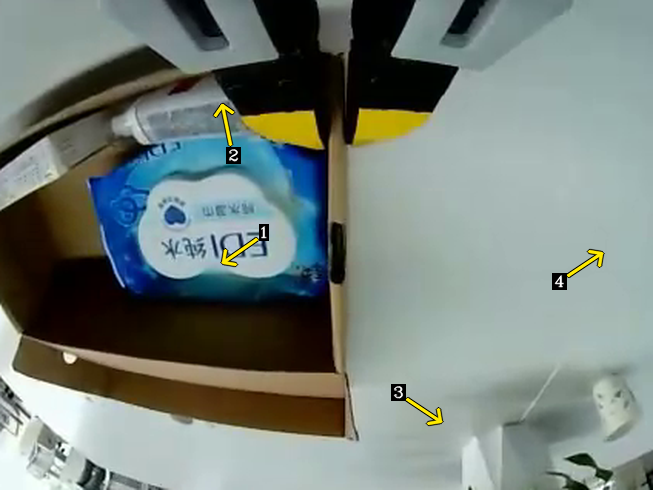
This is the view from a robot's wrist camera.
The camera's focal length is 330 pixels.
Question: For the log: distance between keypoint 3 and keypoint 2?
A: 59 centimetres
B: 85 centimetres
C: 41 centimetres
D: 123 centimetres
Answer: C: 41 centimetres

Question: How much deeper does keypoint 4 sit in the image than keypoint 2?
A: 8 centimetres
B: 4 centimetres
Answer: A: 8 centimetres

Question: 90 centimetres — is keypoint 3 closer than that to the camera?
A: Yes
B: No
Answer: A: Yes

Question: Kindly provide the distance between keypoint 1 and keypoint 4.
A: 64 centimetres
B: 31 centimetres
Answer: B: 31 centimetres

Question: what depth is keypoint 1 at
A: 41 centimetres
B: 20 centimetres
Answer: B: 20 centimetres

